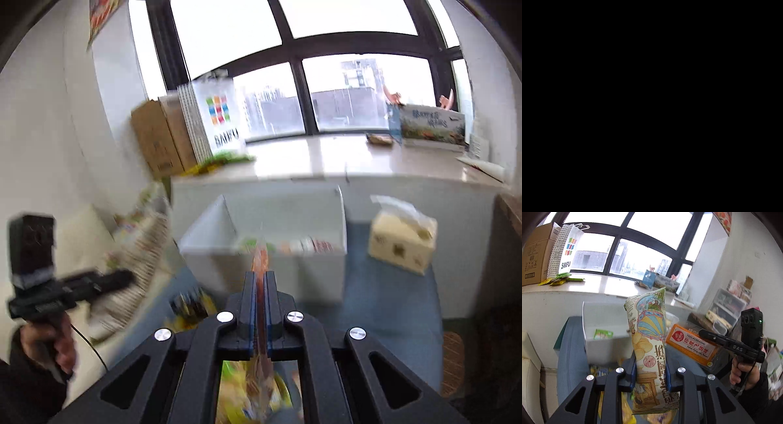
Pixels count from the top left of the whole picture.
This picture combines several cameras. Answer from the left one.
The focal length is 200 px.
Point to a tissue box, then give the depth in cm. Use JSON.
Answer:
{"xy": [403, 240], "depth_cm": 28.9}

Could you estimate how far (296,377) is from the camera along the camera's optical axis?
0.217 meters

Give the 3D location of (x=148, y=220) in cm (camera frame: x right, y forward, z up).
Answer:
(-10.7, 17.6, 0.5)

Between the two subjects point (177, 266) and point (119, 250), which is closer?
point (119, 250)

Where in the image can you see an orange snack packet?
(261, 261)

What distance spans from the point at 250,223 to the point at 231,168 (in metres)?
0.268

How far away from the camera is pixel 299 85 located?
0.780 metres

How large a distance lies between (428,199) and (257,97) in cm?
94.6

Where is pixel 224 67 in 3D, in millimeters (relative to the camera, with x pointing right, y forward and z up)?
(-183, 847, 877)

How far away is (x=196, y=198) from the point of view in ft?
2.234

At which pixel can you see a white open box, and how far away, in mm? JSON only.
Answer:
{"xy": [287, 215], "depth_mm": 474}

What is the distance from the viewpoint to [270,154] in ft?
2.440

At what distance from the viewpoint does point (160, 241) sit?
186mm

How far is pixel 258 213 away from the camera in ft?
1.629

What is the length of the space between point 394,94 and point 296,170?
0.620 meters

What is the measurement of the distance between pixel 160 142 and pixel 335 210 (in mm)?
784

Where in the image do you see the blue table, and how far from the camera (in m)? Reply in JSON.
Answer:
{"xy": [391, 293], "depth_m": 0.280}

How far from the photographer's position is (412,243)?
274 mm

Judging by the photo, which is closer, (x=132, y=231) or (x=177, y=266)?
(x=132, y=231)

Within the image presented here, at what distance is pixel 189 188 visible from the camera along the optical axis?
0.669 m

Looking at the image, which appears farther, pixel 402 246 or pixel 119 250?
pixel 402 246
